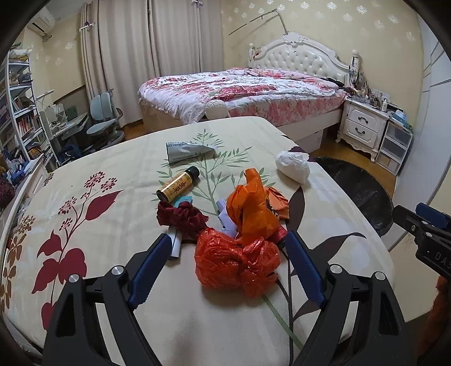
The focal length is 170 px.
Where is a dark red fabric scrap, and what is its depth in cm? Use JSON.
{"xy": [180, 217], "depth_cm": 17.4}
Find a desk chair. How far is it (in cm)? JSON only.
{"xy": [104, 118], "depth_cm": 184.3}
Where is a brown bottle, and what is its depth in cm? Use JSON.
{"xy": [179, 184], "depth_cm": 23.1}
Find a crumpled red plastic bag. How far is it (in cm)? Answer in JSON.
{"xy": [237, 262], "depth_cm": 12.7}
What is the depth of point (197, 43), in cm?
221.7
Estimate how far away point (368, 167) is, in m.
1.295
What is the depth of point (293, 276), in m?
0.147
